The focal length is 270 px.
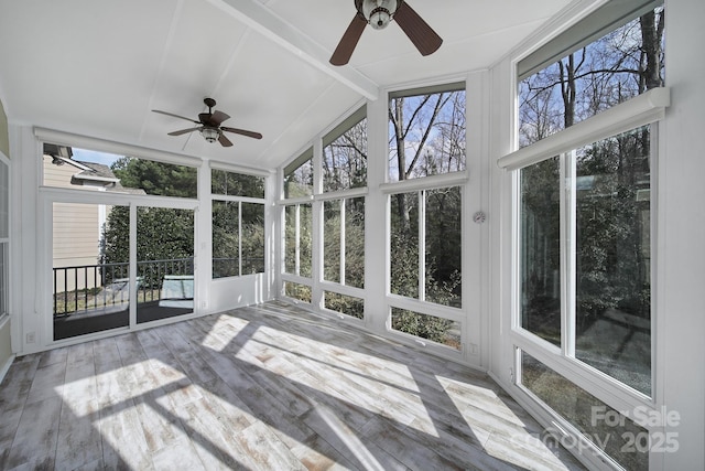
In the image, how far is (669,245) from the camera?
1.37 m

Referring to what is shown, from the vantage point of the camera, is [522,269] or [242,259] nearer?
[522,269]

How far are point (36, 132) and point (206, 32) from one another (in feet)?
8.72

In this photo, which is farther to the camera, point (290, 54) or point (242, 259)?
point (242, 259)

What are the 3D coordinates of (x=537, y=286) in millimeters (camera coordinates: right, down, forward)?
(1611, 442, 2354)

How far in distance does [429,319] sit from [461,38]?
305 cm

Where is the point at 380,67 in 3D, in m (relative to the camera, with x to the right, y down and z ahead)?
(0.34, -2.00, 3.22)

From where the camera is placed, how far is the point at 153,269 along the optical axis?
14.4ft

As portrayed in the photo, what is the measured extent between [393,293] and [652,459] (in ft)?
8.53

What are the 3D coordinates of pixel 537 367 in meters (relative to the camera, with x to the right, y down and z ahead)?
(1.57, 1.12, 2.29)

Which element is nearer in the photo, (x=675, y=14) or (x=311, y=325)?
(x=675, y=14)

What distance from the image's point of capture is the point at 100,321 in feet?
13.1

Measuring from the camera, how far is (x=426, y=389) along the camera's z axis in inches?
100

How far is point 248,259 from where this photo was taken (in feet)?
17.8

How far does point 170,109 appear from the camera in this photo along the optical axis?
3.40m

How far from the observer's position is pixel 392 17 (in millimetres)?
1620

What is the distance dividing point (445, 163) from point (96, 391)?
14.1 ft

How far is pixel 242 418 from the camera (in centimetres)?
215

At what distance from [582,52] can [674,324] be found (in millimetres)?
1942

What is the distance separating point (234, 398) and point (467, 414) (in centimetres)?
201

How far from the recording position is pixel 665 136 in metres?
1.37

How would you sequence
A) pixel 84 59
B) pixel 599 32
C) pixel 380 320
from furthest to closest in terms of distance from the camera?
1. pixel 380 320
2. pixel 84 59
3. pixel 599 32

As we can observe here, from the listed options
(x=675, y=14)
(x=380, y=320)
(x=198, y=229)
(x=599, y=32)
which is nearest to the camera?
(x=675, y=14)
